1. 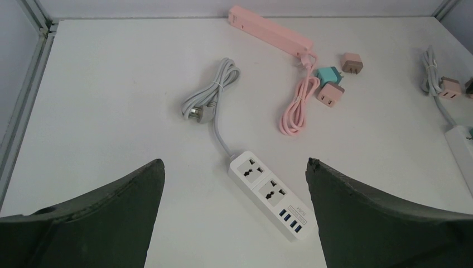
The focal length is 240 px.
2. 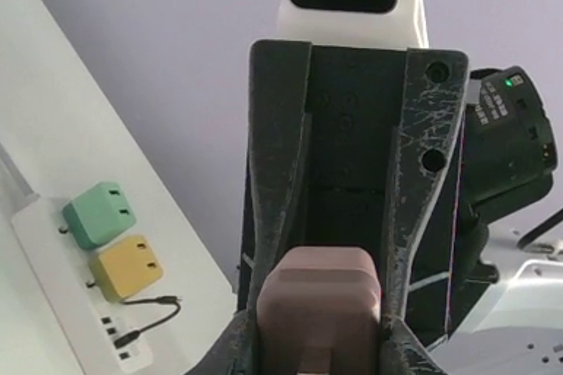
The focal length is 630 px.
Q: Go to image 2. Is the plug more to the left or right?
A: left
